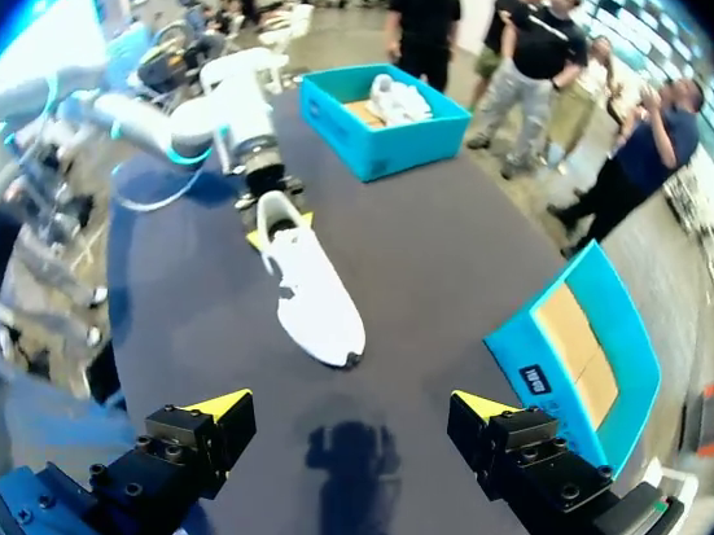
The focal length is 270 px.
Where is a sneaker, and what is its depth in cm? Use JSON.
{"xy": [319, 315], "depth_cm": 37.3}
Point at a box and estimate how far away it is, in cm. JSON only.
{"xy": [375, 153], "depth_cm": 49.9}
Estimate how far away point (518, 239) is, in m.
0.54
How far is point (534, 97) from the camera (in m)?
1.16
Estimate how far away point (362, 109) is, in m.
0.70
